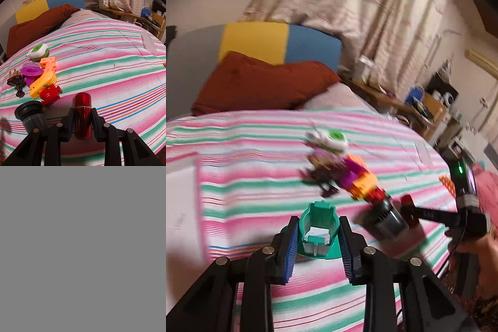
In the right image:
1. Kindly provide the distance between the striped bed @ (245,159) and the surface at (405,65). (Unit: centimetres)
roughly 170.9 centimetres
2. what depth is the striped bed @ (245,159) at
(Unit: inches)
roughly 10.0 inches
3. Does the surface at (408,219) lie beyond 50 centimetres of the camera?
no
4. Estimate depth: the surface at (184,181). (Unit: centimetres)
roughly 17.3 centimetres
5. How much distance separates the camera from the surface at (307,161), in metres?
roughly 0.311 metres
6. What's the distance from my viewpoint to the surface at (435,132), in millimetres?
roughly 1920 millimetres
